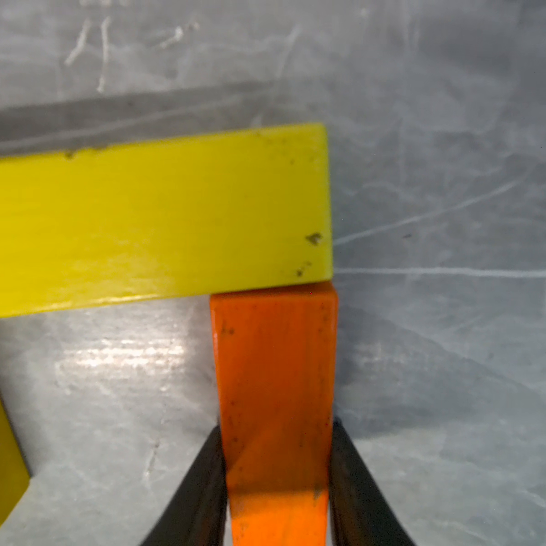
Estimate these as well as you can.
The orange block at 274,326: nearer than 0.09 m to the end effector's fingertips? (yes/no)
yes
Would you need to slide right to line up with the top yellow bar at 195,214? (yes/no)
no
